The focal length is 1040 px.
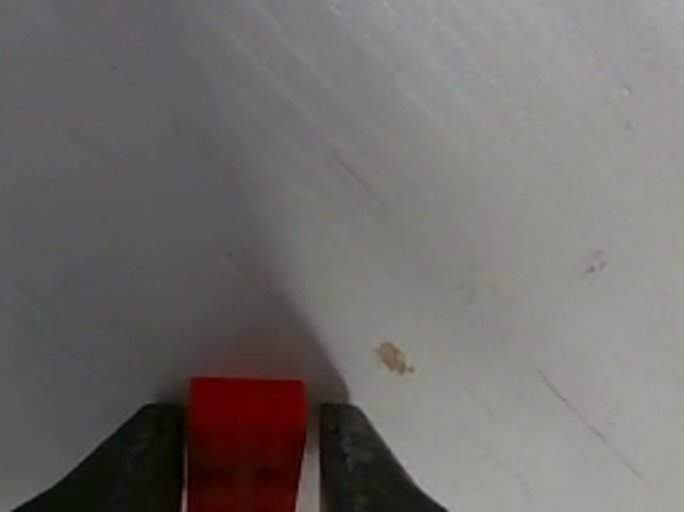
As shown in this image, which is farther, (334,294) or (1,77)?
(334,294)

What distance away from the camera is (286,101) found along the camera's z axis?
0.12m

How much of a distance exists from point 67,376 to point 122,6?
0.05 m

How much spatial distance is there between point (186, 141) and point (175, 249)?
0.01 m

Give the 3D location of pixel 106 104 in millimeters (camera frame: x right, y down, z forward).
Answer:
(-27, -17, 118)

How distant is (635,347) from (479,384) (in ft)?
0.07

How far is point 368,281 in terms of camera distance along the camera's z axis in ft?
0.45

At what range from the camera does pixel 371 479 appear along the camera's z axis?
0.357ft

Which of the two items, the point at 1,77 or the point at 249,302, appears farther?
the point at 249,302

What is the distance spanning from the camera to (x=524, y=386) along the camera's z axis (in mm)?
150

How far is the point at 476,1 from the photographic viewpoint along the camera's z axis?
0.12 meters

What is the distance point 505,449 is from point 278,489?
0.04 metres

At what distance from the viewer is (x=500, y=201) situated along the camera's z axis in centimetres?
13.1

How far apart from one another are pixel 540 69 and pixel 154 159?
0.05 m

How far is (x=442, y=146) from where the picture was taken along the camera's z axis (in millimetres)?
126

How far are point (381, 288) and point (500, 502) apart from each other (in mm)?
49

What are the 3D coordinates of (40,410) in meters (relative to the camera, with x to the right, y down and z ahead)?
(-0.043, 0.022, 0.144)

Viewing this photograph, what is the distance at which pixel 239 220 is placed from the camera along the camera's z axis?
12.9 centimetres

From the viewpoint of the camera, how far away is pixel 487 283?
13.8cm

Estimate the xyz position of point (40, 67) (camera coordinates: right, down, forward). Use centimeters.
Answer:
(-3.3, -2.1, 11.4)
